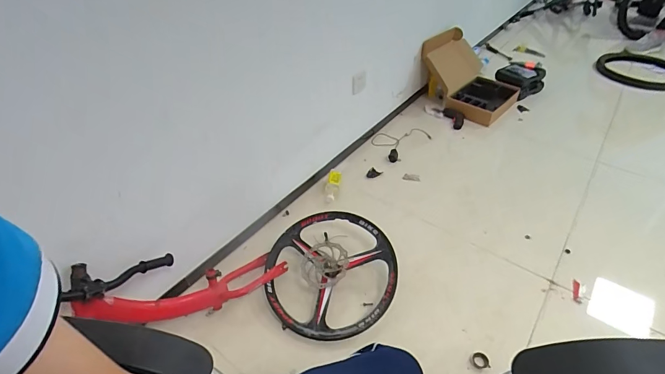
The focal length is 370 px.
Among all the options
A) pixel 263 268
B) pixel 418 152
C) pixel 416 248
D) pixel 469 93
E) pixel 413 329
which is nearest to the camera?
pixel 413 329

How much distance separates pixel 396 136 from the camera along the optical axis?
184.8 centimetres

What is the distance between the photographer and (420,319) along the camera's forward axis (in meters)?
1.11

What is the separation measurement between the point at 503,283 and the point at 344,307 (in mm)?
517

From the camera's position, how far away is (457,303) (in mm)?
1143

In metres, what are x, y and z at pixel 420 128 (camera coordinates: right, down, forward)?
(0.451, -0.301, 1.879)

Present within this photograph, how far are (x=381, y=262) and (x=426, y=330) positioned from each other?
0.23 metres

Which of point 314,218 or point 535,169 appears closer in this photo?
point 314,218

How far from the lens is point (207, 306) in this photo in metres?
1.07

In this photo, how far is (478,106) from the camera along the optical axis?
1.95 m

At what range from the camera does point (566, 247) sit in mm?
1264

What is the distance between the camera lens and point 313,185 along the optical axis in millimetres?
1526

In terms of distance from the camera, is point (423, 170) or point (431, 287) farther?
point (423, 170)

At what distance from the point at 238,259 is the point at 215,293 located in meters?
0.19

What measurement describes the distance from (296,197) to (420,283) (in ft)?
1.92

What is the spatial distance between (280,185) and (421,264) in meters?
0.75

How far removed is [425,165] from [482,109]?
0.54 meters

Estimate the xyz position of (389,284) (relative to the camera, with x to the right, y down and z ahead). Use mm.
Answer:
(172, 293, 1097)

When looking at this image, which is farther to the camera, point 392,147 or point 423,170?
point 392,147

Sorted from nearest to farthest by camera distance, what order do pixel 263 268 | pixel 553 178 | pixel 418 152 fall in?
pixel 263 268 → pixel 553 178 → pixel 418 152

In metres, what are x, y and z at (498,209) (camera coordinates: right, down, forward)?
(0.646, 0.088, 1.419)

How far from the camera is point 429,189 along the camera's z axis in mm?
1526

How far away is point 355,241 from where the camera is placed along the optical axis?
124.6 centimetres
